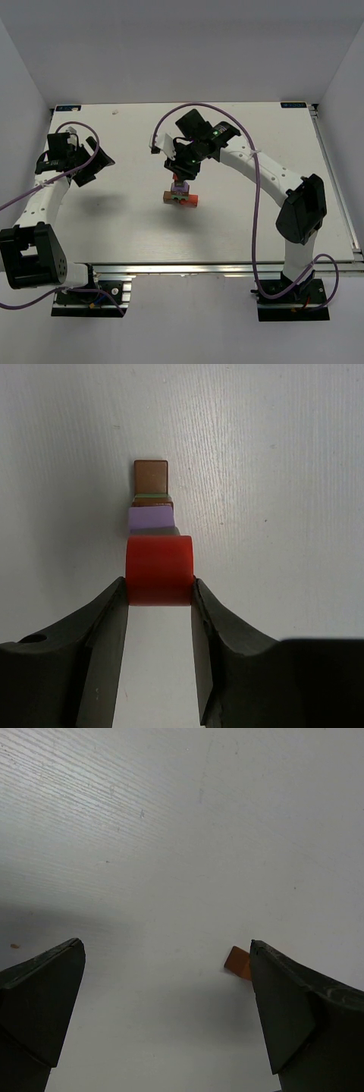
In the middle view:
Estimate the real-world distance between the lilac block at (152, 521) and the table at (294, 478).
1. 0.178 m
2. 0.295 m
1
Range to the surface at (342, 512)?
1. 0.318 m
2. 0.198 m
1
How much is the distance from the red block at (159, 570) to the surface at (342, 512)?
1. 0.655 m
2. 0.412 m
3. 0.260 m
3
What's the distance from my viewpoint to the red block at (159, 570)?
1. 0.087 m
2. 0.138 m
2
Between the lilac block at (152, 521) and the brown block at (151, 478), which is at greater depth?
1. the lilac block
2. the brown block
2
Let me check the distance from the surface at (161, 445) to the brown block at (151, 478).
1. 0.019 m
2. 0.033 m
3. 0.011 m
2
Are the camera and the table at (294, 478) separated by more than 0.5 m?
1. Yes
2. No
2
